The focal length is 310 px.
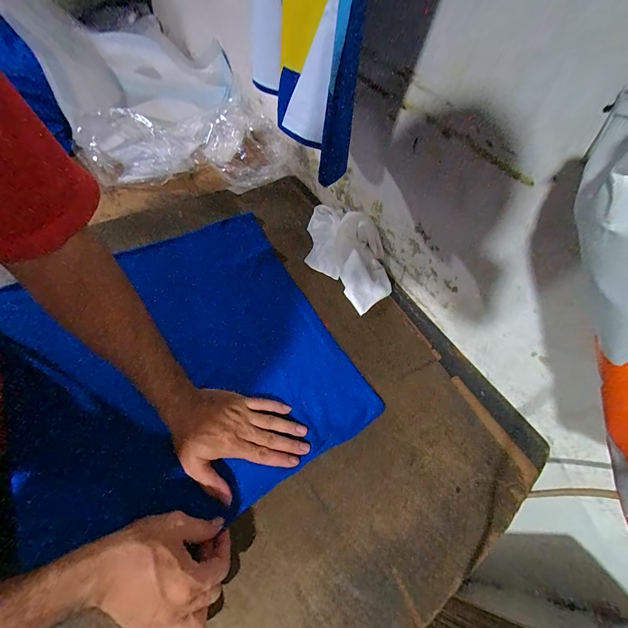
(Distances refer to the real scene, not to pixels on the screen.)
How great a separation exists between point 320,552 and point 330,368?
0.785 ft

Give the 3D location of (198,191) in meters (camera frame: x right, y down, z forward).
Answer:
(-0.271, -0.287, 0.730)

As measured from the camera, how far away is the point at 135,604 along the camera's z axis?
274 mm

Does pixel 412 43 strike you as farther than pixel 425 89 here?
No

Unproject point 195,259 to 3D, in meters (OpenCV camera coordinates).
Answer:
(-0.230, -0.106, 0.605)

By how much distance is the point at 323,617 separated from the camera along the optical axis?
34.0 cm

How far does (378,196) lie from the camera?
0.589m

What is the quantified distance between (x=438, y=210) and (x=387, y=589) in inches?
20.15

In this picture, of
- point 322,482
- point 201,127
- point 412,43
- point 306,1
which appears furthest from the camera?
point 201,127

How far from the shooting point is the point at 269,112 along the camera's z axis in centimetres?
76.6

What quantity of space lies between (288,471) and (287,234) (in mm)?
459

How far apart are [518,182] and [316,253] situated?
367mm

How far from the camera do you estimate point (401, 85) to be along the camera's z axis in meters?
0.445

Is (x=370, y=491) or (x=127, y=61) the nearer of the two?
(x=370, y=491)

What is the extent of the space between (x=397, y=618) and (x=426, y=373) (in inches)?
12.34

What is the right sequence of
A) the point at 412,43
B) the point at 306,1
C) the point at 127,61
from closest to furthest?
the point at 412,43 → the point at 306,1 → the point at 127,61

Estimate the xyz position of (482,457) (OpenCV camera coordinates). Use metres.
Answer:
(0.247, 0.211, 0.458)

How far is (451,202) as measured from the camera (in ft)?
1.544

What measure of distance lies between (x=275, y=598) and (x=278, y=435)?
0.170 metres

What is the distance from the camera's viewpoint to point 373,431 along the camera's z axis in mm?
463

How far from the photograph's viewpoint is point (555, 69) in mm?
346

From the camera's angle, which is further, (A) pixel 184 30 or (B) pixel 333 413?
(A) pixel 184 30

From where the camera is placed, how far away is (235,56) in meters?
0.804
